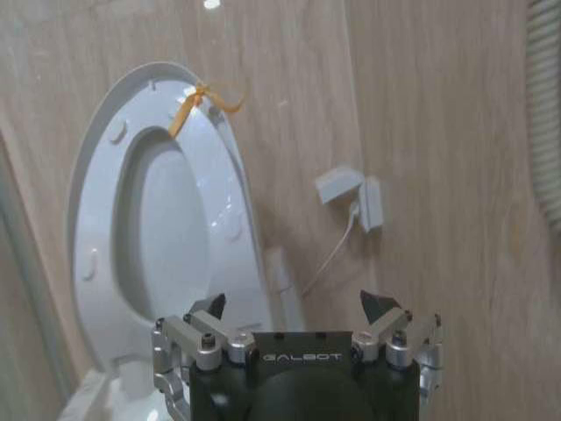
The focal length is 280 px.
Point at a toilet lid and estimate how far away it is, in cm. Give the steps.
Location: (162, 236)
Edge pixels: (69, 227), (248, 196)
Size in the image = √((248 − 69)² + (227 − 196)²) = 182 px
Actual size ≈ 36.2 cm
Distance = focal length × actual size / size in the image = 280 × 36.2 / 182 = 55.7 cm
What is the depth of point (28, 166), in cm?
87.5
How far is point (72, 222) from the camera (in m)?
0.55
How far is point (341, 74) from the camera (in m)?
0.83
